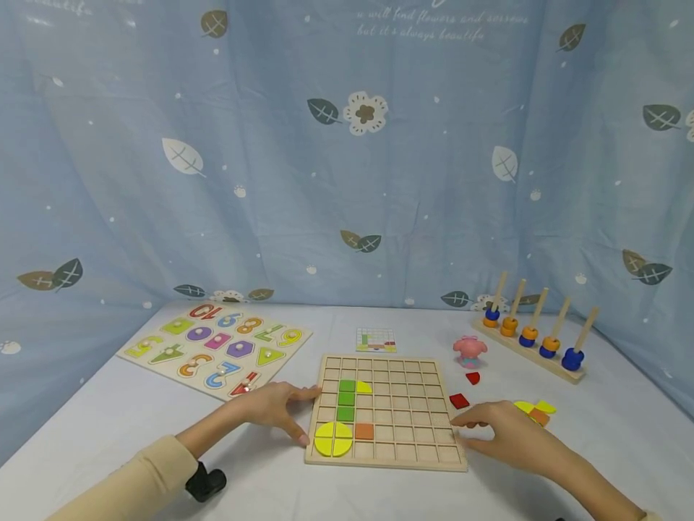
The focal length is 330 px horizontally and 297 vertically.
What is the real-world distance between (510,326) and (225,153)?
685 mm

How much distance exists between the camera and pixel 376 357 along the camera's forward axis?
0.64 m

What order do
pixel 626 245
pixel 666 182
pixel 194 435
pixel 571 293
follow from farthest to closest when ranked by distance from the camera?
pixel 571 293 > pixel 626 245 > pixel 666 182 > pixel 194 435

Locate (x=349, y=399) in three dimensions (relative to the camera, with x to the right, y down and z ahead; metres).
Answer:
(0.003, 0.251, 0.544)

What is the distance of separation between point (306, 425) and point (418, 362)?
0.24 meters

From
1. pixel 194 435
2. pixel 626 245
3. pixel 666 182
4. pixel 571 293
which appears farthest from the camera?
pixel 571 293

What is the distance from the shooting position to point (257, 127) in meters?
0.62

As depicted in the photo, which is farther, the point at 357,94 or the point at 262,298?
the point at 262,298

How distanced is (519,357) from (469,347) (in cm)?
10.5

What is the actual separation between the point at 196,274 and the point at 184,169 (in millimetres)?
257

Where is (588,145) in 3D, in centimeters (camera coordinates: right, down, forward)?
(46.7, -24.7, 63.7)

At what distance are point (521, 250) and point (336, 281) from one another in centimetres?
42.3

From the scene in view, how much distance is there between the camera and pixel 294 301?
817 mm

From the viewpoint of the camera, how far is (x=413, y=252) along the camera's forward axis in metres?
0.74

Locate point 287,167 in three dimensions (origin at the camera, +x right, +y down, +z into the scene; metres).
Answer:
(-0.115, -0.200, 0.654)

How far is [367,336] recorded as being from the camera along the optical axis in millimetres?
705

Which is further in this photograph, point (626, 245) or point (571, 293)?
point (571, 293)

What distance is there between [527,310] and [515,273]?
11.1 cm

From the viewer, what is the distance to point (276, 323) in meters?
0.73

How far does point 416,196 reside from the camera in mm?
678

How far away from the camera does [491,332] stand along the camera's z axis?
2.323 feet

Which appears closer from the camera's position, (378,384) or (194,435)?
(194,435)

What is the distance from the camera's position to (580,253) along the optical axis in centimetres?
70.7
